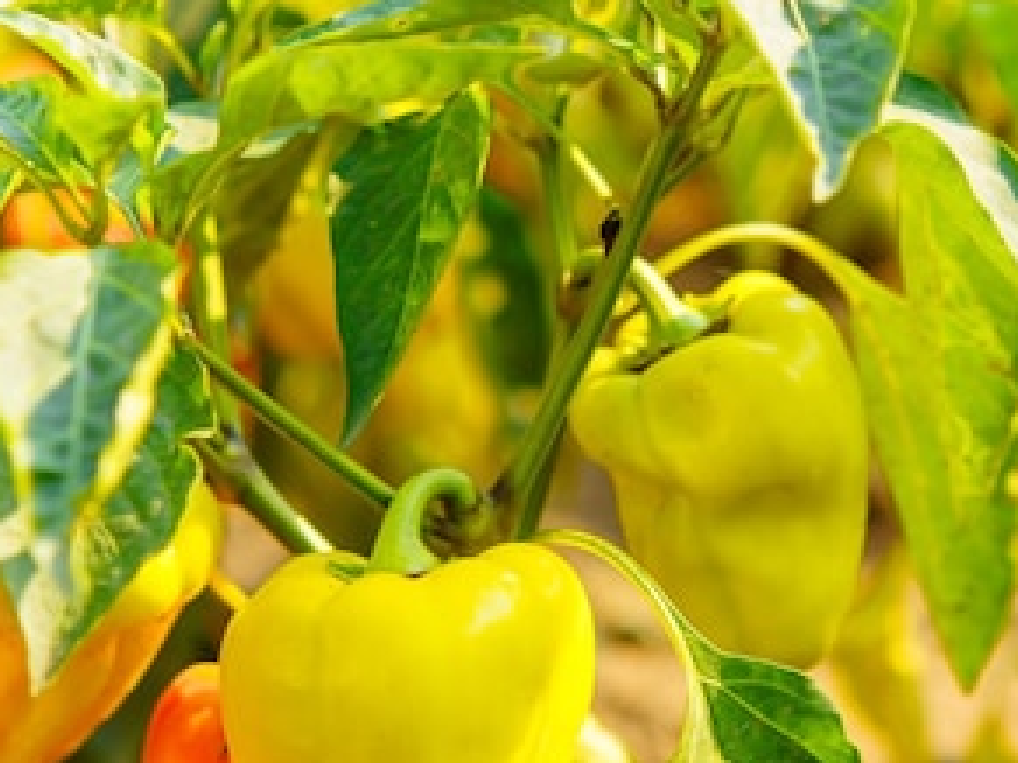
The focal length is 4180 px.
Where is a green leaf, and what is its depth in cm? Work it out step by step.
Location: (953, 365)
Endpoints: (932, 92), (960, 680)
Span in pixels = sqrt((960 - 932)^2 + (680 - 92)^2) = 589 px
Physical span: about 12.3 cm
Depth = focal length * physical span / span in pixels = 4180 * 12.3 / 589 = 87.3 cm
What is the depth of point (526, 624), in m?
0.79
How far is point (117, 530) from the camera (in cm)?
72.4
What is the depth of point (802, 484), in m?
0.87
